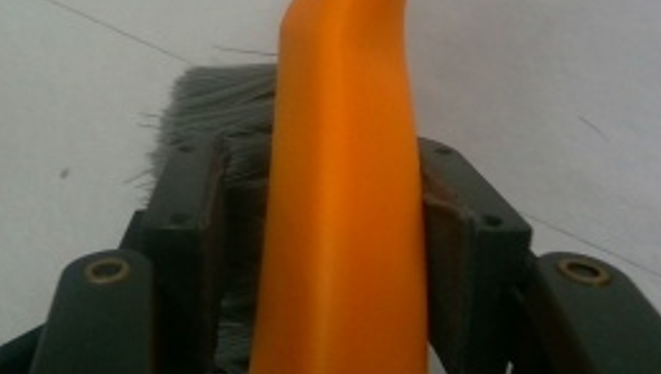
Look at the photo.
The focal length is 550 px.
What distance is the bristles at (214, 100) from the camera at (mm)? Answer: 150 millimeters
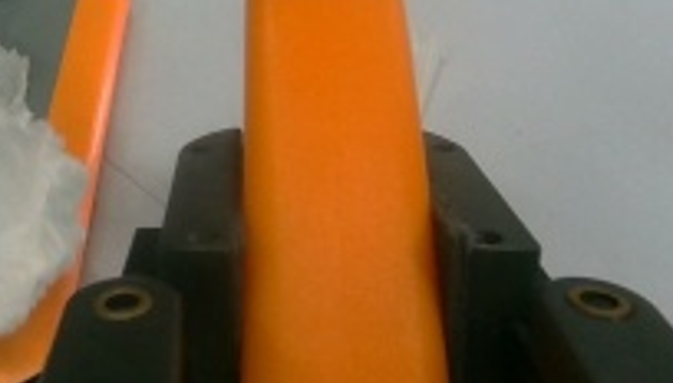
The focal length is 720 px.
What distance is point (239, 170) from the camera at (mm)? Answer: 96 millimeters
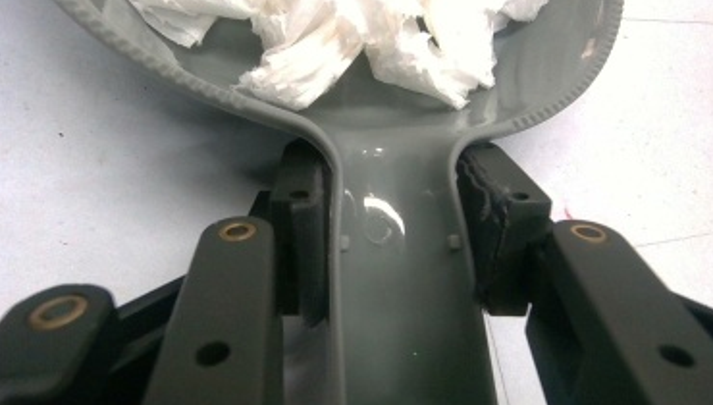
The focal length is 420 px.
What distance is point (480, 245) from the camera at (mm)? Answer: 77 millimeters
